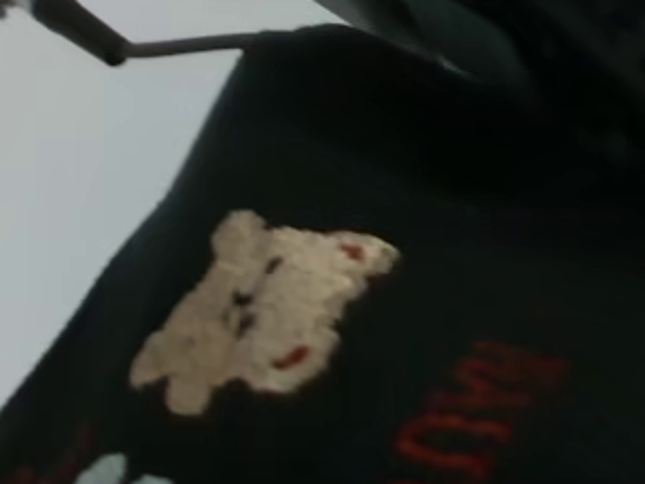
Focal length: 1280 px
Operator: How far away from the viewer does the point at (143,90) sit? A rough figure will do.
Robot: 750 mm
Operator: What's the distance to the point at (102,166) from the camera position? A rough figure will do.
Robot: 764 mm
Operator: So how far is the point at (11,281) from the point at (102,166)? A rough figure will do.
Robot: 89 mm
